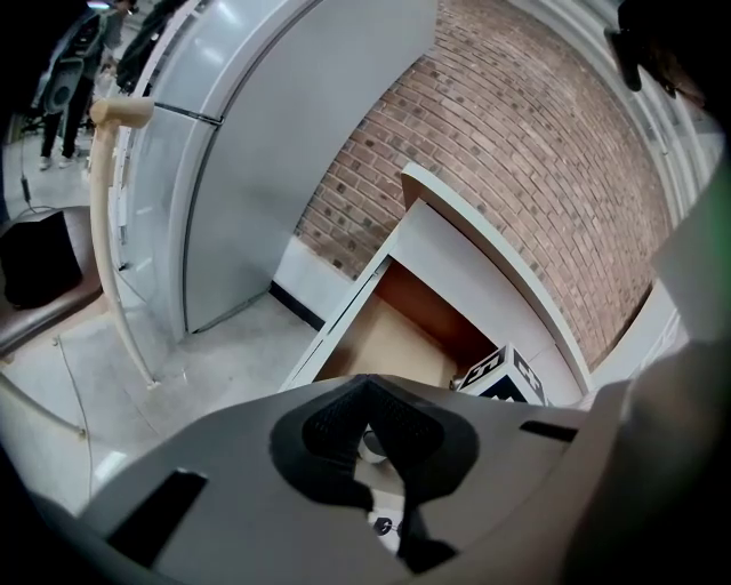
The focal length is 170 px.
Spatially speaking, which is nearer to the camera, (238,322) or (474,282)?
(474,282)

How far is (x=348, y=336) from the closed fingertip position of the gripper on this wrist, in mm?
195

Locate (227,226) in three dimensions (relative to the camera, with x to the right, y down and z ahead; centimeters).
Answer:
(-37.8, -18.3, 38.4)

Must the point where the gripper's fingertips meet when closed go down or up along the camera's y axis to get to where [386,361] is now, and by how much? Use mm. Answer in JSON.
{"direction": "down", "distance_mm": 74}

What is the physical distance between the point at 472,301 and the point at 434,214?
12.6cm

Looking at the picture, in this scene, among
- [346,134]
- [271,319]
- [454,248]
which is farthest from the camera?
[271,319]

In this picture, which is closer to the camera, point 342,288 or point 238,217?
point 238,217

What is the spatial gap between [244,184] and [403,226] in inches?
16.70

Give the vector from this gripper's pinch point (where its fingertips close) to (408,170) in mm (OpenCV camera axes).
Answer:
(31, -165, 26)

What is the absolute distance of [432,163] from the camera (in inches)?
22.64

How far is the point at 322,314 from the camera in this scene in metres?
0.902

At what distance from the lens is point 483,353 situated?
1.092ft

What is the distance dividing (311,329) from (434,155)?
1.001 m

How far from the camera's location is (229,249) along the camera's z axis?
1.454 feet

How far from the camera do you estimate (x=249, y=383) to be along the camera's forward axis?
52.1 cm

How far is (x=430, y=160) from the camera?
57.2 centimetres

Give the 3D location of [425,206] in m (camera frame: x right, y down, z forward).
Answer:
(0.072, -0.105, 0.189)

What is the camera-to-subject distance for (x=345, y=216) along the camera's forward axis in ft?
2.384

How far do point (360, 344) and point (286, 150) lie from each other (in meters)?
0.533

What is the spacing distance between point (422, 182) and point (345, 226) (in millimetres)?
658

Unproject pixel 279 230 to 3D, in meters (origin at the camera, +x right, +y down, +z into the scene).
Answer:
(-0.348, -0.254, 0.634)

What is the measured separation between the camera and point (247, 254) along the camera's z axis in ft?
1.782

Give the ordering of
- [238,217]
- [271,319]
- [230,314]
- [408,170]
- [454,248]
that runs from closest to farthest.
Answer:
[408,170]
[454,248]
[238,217]
[230,314]
[271,319]

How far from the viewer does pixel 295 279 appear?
34.13 inches

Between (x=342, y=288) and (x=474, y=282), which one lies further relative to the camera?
(x=342, y=288)

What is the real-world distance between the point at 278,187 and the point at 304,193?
0.157m

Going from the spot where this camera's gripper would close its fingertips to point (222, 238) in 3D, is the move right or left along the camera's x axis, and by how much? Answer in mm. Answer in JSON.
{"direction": "left", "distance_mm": 407}
